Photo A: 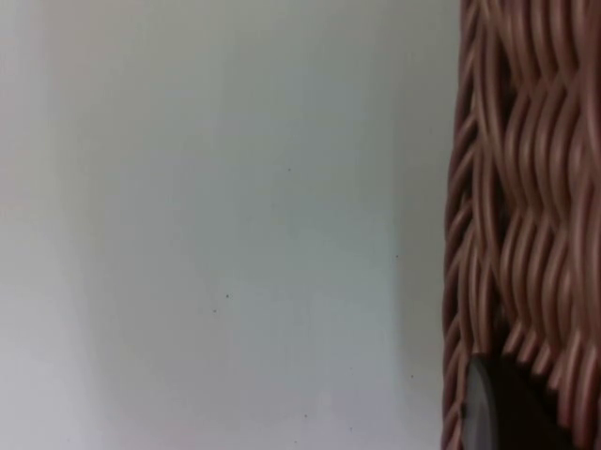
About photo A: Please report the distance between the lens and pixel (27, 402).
Approximately 21.7 centimetres.
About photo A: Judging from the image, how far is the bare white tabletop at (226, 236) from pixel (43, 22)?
Approximately 10.5 centimetres.
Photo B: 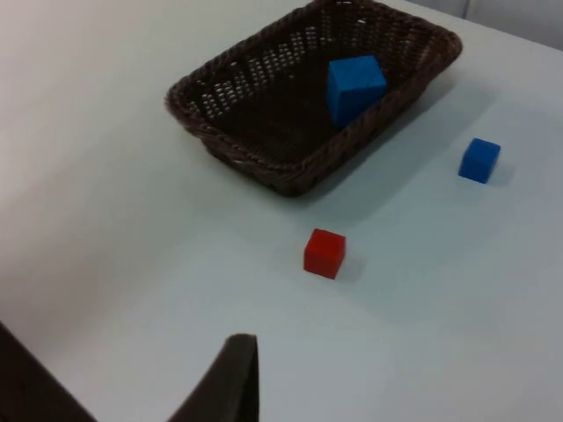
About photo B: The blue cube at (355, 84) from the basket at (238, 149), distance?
Approximately 14.5 centimetres.
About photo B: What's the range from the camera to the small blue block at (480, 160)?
Approximately 52.3 centimetres.
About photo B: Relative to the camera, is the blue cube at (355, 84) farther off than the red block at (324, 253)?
Yes.
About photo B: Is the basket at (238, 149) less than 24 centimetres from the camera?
No.
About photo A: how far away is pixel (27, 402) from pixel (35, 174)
Approximately 8.5 centimetres.
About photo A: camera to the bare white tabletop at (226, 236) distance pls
Approximately 24.2 centimetres.
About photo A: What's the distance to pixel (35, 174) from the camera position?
Approximately 21.5 centimetres.
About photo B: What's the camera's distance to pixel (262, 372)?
Approximately 41.9 centimetres.
